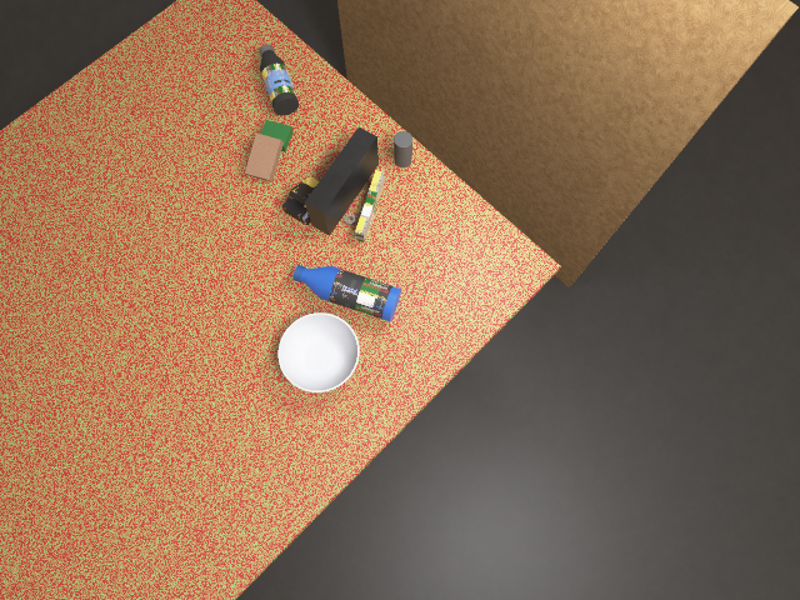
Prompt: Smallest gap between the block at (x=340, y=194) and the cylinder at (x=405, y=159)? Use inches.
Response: 1.2

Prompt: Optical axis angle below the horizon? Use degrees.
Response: 73

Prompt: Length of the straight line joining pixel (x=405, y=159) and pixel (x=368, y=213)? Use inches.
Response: 5.4

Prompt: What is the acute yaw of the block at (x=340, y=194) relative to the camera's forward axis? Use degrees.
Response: 31

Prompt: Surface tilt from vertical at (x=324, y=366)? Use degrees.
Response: 89

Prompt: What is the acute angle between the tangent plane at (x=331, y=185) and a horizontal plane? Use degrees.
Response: 1

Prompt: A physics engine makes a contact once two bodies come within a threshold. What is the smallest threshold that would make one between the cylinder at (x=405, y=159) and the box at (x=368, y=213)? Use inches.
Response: 1.7

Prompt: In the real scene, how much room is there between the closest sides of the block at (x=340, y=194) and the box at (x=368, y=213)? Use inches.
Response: 0.5

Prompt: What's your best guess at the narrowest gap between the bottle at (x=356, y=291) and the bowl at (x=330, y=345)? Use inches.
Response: 1.1

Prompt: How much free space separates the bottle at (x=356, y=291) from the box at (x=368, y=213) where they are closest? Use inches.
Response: 3.0

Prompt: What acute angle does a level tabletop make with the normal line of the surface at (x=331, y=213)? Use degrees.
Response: 1

